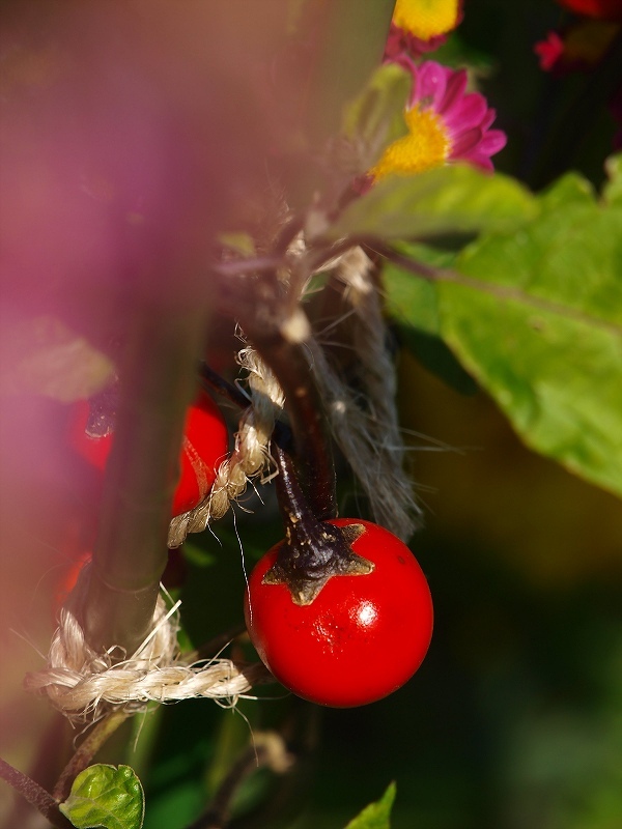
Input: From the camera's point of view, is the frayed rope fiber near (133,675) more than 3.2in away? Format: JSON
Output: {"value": true}
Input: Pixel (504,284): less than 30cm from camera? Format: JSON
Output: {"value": true}
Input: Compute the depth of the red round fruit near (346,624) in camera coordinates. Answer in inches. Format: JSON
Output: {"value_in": 6}
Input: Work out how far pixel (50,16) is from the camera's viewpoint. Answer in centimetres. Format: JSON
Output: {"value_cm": 15}
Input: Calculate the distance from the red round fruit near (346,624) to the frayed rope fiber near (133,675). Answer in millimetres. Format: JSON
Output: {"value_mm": 29}
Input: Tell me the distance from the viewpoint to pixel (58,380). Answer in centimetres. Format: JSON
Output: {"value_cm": 14}
